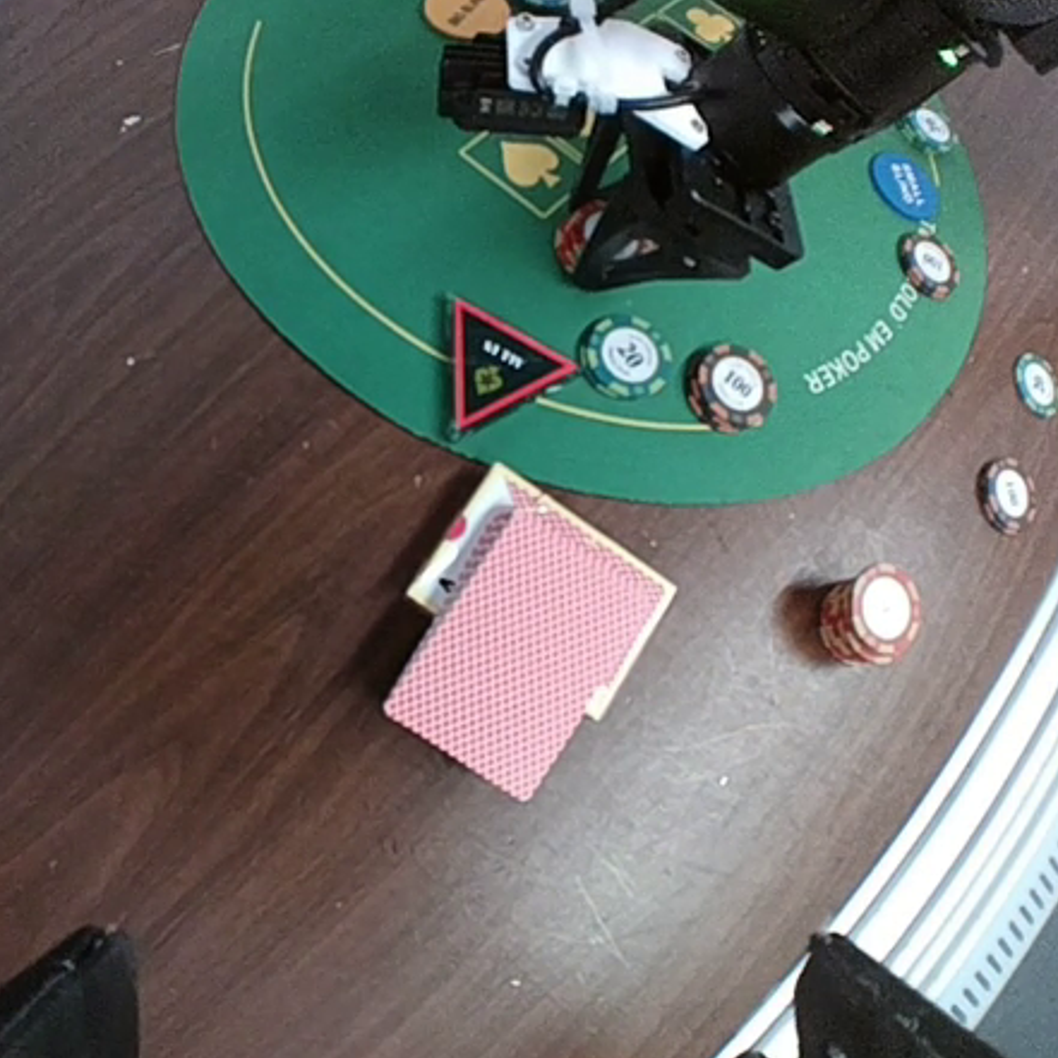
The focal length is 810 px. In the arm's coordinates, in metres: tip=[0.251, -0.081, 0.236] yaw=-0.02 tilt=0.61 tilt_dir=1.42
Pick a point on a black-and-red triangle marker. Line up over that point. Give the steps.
Black-and-red triangle marker: pixel (505, 368)
Going straight down, the gripper lands at: (408, 801)
Error right in the picture ≈ 0.038 m
Error up in the picture ≈ 0.181 m
Picture right, in the arm's axes = (cos(yaw), sin(yaw)) = (cos(-0.02), sin(-0.02)) = (1.000, -0.020)
Picture up, in the arm's axes = (-sin(yaw), cos(yaw)) = (0.020, 1.000)
Move = error right × picture right + error up × picture up = 0.038 × (1.000, -0.020) + 0.181 × (0.020, 1.000) = (0.042, 0.180) m
Goal = tip + move = (0.251, -0.081) + (0.042, 0.180) = (0.293, 0.099) m
Distance to move = √(0.042² + 0.180²) = 0.185 m
Lined up to begin with (within 0.02 m)? 0.185 ≥ 0.02, so no
